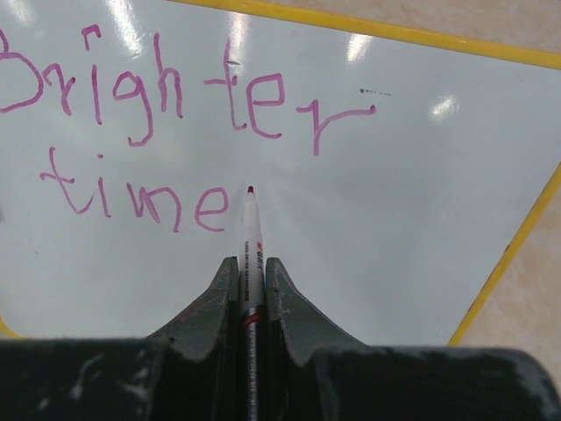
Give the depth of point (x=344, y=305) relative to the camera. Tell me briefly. Around 25.8 cm.
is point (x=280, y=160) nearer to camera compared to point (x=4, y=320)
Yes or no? Yes
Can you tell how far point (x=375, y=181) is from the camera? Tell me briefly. Looks like 20.7 cm.
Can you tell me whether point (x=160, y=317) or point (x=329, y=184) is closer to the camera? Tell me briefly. Point (x=329, y=184).
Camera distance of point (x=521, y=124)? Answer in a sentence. Its depth is about 18.3 cm.
